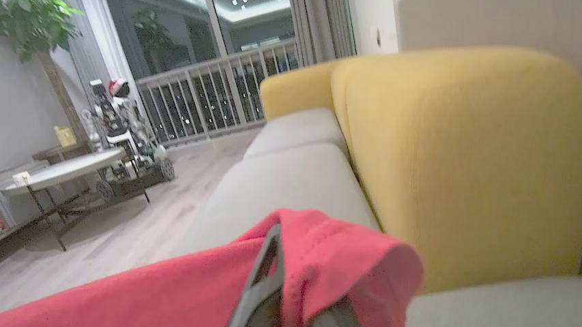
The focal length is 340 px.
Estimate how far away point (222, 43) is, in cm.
378.3
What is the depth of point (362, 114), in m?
1.016
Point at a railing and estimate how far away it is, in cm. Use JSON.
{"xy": [202, 103], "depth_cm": 407.6}
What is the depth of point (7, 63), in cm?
283.8
